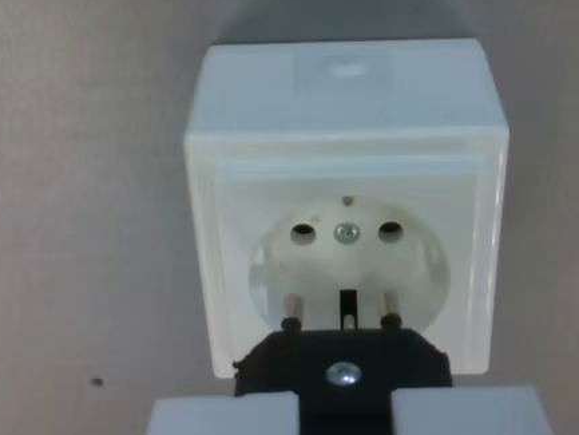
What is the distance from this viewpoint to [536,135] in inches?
7.75

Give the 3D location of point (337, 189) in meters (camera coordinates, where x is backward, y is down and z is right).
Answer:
(-0.152, -0.005, 0.009)

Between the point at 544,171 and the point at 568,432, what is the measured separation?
94 mm

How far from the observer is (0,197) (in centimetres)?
21.5

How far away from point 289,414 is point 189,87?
109mm

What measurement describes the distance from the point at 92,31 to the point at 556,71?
0.356 ft

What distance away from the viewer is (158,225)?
0.712 ft

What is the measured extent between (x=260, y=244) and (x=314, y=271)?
0.99 inches

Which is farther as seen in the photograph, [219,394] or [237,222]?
[219,394]

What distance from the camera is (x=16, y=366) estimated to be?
9.70 inches

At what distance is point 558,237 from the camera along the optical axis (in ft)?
0.696

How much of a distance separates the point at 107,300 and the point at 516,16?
13.3cm

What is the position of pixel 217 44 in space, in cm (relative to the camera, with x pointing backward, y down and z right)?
(-18.8, -4.0, -1.7)

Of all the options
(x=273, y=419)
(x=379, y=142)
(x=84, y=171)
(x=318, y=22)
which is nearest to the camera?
(x=273, y=419)

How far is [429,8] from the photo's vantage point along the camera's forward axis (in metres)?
0.181

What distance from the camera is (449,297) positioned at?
165 mm

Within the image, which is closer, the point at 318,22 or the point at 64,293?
the point at 318,22

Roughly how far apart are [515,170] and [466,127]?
0.059m

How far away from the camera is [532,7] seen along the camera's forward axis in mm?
180

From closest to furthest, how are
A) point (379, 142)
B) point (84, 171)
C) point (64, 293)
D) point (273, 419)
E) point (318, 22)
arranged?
point (273, 419)
point (379, 142)
point (318, 22)
point (84, 171)
point (64, 293)

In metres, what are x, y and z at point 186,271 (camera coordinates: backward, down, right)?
(-0.224, 0.015, -0.028)

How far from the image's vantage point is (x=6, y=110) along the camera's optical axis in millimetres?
201

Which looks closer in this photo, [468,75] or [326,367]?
[326,367]
